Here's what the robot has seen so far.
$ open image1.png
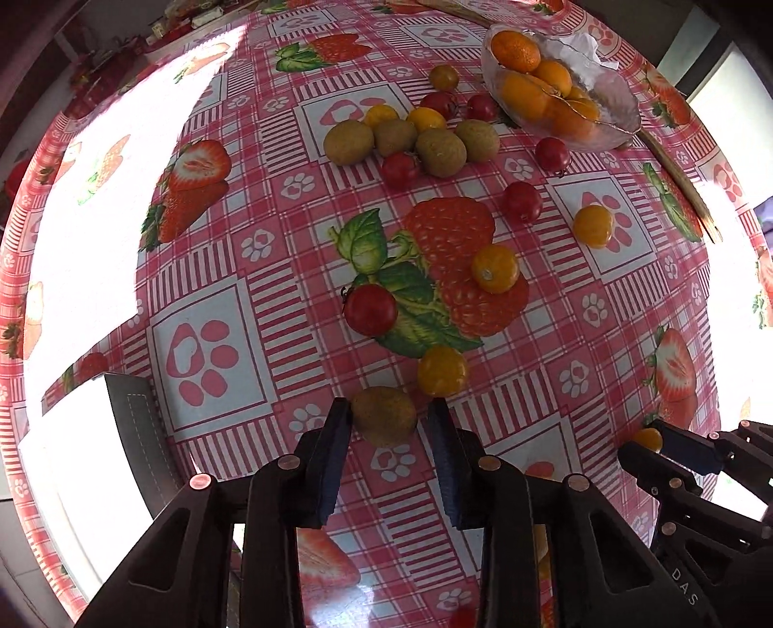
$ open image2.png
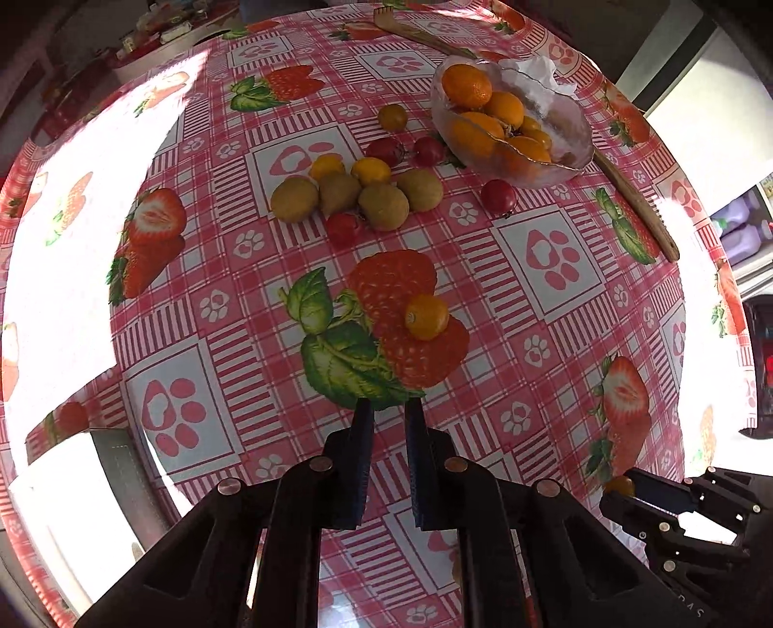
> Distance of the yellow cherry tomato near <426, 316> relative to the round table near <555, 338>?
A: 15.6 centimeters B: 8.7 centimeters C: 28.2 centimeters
B
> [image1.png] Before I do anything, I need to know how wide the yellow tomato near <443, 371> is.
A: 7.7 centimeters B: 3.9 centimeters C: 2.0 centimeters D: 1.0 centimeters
C
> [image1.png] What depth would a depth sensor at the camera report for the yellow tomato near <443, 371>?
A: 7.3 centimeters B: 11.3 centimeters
B
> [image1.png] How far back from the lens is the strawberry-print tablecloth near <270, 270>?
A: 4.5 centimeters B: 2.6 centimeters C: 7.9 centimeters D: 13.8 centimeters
D
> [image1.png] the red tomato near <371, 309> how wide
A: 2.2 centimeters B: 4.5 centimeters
A
